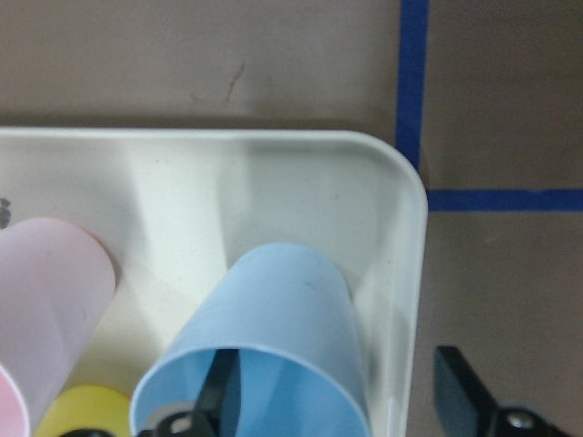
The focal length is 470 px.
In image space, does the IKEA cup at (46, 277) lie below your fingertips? nope
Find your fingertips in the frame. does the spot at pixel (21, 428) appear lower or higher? lower
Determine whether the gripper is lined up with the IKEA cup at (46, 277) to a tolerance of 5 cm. nope
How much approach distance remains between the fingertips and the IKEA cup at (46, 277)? ~2.5 cm
